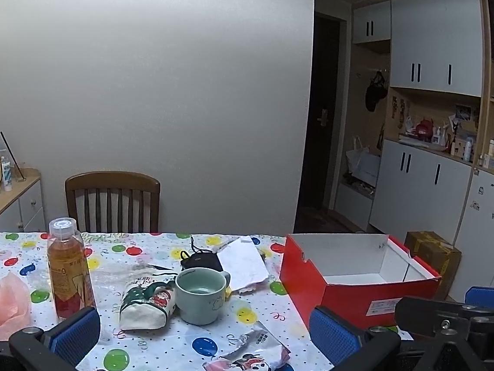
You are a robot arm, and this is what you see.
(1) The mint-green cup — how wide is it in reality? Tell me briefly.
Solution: Probably around 8.3 centimeters.
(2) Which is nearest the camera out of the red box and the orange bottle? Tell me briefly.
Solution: Pretty sure it's the orange bottle.
